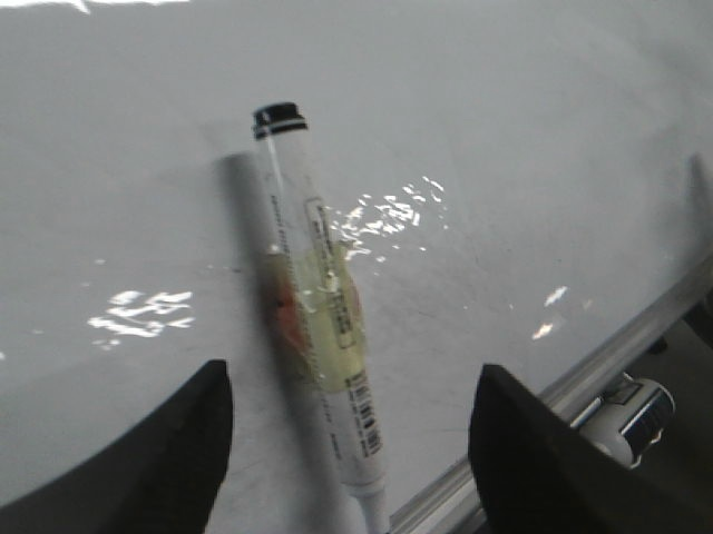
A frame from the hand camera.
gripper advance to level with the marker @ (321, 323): 3.9 cm.
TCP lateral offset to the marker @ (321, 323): Left: 0.9 cm.
